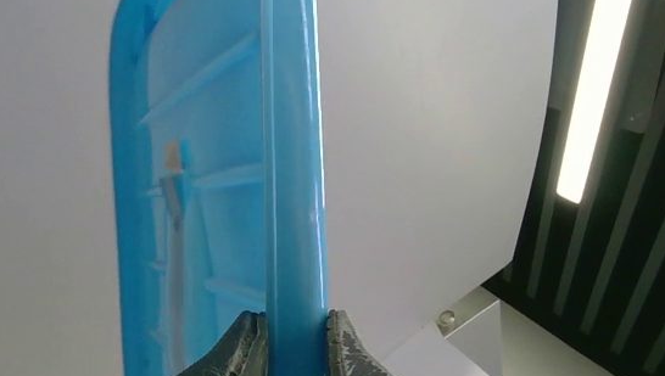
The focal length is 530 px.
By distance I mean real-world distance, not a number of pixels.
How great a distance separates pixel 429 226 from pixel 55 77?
2.230ft

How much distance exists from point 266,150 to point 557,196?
2.236 meters

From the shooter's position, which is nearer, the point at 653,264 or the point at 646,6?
the point at 646,6

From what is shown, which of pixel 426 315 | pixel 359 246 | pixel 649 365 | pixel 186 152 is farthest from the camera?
pixel 649 365

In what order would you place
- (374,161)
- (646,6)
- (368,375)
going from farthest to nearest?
(646,6)
(374,161)
(368,375)

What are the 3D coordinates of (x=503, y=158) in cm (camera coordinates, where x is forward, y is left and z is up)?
(103.8, -33.4, 5.6)

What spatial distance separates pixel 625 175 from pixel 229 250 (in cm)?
203.6

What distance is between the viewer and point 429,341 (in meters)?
1.092

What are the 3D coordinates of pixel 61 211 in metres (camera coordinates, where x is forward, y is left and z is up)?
(0.510, 0.267, -0.023)

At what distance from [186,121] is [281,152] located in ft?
0.242

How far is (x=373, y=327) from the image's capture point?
3.240 feet

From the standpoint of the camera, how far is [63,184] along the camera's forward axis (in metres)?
0.501

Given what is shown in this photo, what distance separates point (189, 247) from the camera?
18.5 centimetres

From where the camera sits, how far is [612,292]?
7.028ft

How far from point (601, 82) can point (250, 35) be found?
181.8 centimetres

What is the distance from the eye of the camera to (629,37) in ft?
5.206

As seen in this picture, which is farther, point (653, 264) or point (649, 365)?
point (649, 365)

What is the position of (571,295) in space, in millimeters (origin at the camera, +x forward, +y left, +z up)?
(2314, -1066, -479)

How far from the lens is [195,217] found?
0.594 feet

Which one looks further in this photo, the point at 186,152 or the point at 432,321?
the point at 432,321

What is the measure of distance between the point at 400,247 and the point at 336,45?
1.357ft

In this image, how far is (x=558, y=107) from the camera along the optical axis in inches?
74.85

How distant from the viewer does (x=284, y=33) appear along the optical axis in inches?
5.31
